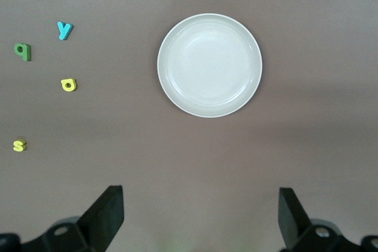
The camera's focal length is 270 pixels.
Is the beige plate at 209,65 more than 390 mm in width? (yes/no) no
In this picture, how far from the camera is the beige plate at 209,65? 0.521 m, roughly.
